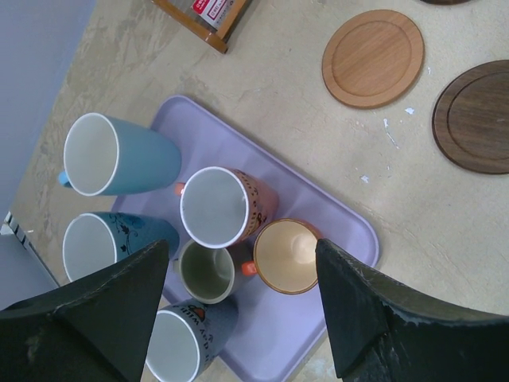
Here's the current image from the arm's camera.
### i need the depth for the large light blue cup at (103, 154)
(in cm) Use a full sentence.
The large light blue cup at (103, 154) sits 34.5 cm from the camera.

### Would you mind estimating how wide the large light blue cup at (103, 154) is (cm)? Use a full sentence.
To grasp the large light blue cup at (103, 154), the gripper must open about 7.5 cm.

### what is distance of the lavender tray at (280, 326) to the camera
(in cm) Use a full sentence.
The distance from the camera to the lavender tray at (280, 326) is 32.5 cm.

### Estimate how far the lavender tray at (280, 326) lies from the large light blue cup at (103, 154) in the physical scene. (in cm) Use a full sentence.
The real-world distance between the large light blue cup at (103, 154) and the lavender tray at (280, 326) is approximately 27.0 cm.

